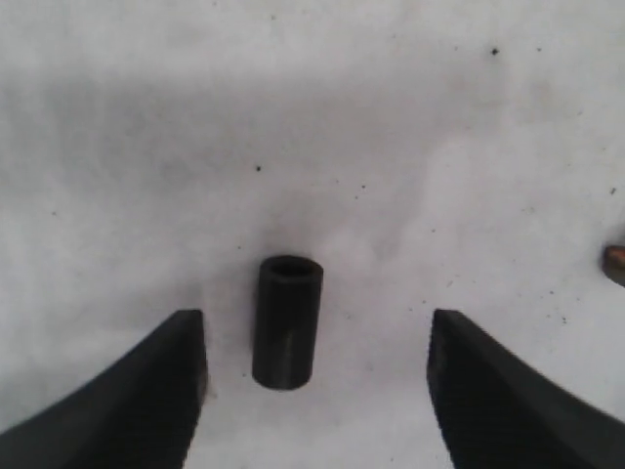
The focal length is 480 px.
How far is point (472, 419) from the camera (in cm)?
9.3
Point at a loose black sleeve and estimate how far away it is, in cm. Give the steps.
Position in the image: (288, 323)
Edge pixels: (277, 389), (292, 255)
Size in pixels = sqrt((292 - 277)**2 + (389 - 255)**2) = 135 px
Actual size ~ 3.7 cm
Depth = focal length * actual size / size in pixels = 480 * 3.7 / 135 = 13.2 cm
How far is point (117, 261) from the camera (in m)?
0.122
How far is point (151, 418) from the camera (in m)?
0.085
